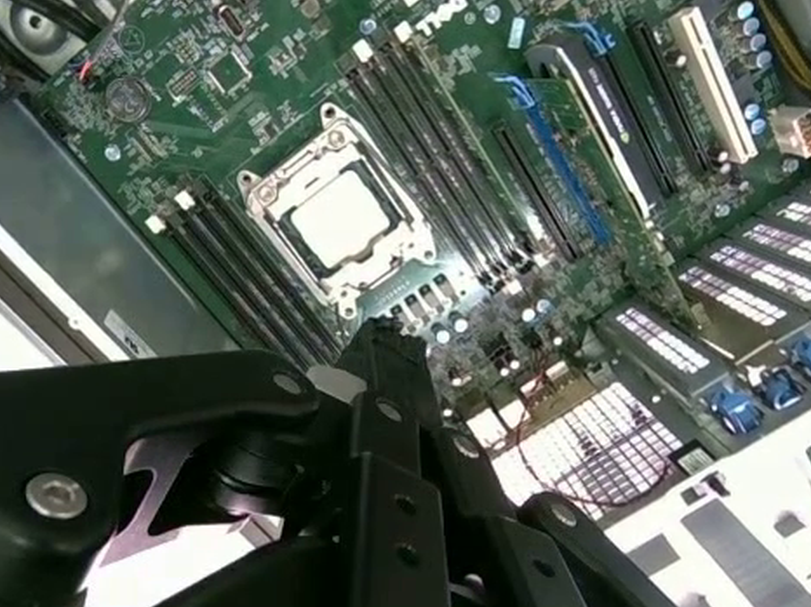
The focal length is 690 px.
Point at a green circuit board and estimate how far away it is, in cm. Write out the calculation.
Position in the image: (214, 87)
Edges: (112, 197), (777, 197)
Size in pixels = 777 − 112 = 665 px
True size ≈ 36.0 cm
Depth = focal length × true size / size in pixels = 690 × 36.0 / 665 = 37.4 cm
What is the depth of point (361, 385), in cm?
13.6
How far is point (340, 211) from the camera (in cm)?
37.0
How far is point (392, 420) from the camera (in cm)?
12.1
